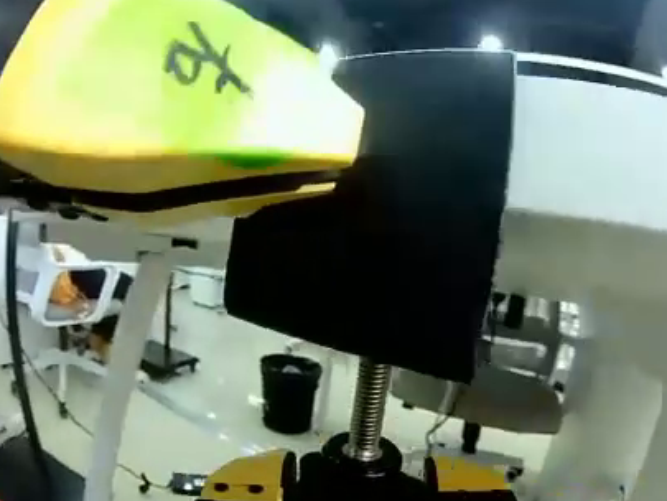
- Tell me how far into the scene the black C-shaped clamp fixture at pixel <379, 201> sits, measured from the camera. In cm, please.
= 5.4
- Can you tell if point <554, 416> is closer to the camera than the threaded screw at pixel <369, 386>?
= no
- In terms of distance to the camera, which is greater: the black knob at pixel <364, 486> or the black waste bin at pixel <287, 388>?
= black waste bin
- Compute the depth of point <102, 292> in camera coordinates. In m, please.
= 1.166
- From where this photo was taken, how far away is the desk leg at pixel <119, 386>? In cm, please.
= 50.7
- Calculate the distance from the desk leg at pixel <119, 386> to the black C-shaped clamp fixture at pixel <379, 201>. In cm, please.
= 65.0
